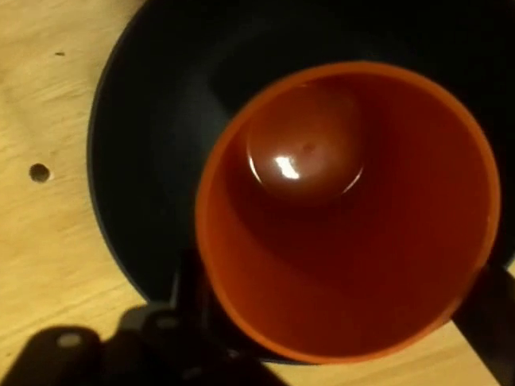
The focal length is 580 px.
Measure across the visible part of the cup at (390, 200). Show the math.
True size ≈ 7.6 cm
Opposite edges: (199, 249), (497, 174)
Size in the image = √((497 - 199)² + (249 - 174)²) = 307 px
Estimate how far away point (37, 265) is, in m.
0.296
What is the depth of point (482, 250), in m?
0.151
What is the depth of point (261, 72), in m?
0.252
